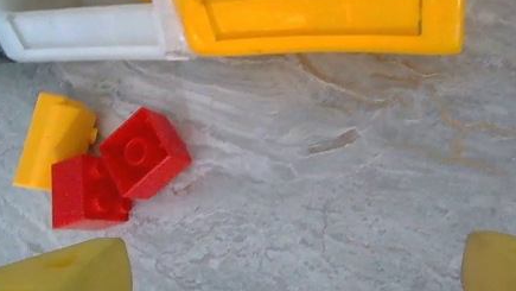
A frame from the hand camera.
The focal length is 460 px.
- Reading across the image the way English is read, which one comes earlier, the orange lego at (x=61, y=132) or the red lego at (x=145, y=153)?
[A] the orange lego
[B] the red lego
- A
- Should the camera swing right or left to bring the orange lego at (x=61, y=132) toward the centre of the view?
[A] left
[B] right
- A
